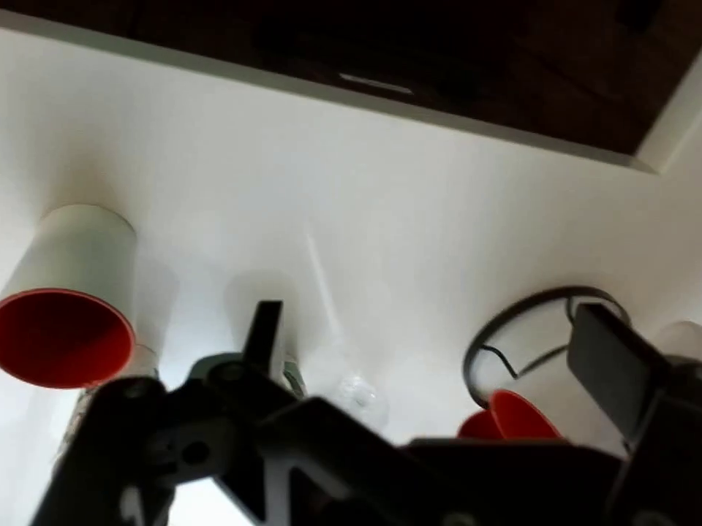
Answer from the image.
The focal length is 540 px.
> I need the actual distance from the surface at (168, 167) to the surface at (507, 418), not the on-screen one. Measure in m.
0.330 meters
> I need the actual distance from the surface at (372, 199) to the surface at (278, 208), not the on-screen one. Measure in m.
0.077 meters
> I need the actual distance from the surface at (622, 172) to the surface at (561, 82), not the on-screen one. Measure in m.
0.190 meters
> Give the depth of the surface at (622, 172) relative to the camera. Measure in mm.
481 millimeters
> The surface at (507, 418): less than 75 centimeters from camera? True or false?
true
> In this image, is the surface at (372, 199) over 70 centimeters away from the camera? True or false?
false
